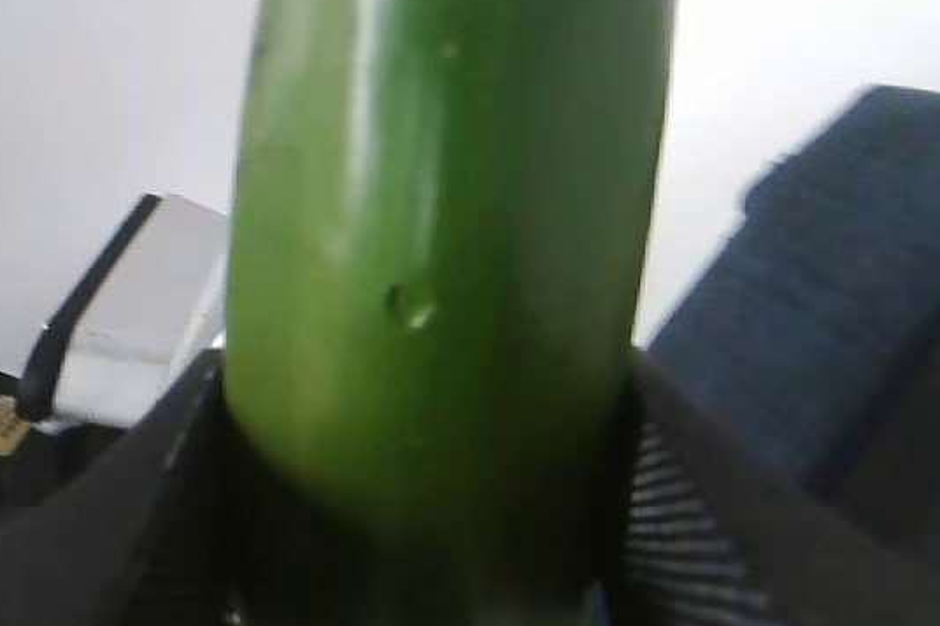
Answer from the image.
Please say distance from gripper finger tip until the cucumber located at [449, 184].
Roughly 0.053 m
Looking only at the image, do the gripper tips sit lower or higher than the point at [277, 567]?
Higher
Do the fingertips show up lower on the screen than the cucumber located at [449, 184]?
Yes
